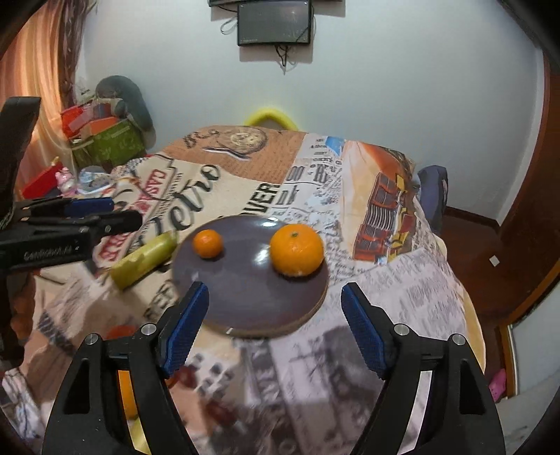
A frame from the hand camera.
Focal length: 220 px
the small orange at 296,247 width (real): 6.4 cm
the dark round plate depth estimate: 23.7 cm
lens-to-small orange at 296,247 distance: 24.3 cm
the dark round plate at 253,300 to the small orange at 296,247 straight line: 7.8 cm
